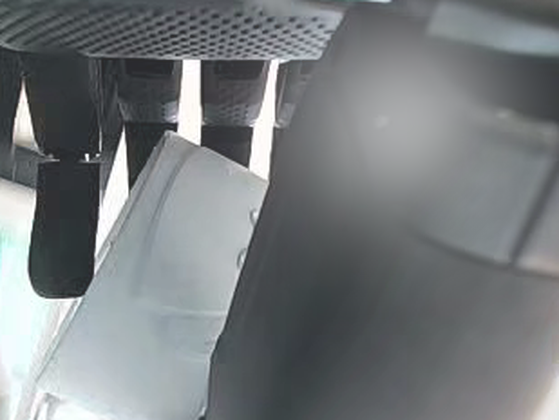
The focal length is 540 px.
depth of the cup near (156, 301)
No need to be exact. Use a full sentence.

From where the picture was taken, the cup near (156, 301) is about 0.11 meters away.

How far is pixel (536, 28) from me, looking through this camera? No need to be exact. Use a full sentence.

The depth of pixel (536, 28) is 0.05 meters.

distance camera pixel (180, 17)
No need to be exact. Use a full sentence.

In camera coordinates, pixel (180, 17) has a depth of 0.08 meters.

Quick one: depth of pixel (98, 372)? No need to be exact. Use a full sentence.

The distance between the camera and pixel (98, 372) comes out to 0.10 meters.

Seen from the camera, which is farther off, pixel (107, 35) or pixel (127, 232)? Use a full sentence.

Comparing how far pixel (107, 35) and pixel (127, 232) are from the camera, the farther is pixel (127, 232).

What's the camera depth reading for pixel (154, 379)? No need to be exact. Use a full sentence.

In camera coordinates, pixel (154, 379) has a depth of 0.11 meters.

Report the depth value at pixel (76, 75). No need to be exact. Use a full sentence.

From the viewpoint of this photo, pixel (76, 75) is 0.12 meters away.

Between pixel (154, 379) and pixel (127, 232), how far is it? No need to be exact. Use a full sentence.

Pixel (154, 379) lies at a distance from pixel (127, 232) of about 0.03 meters.

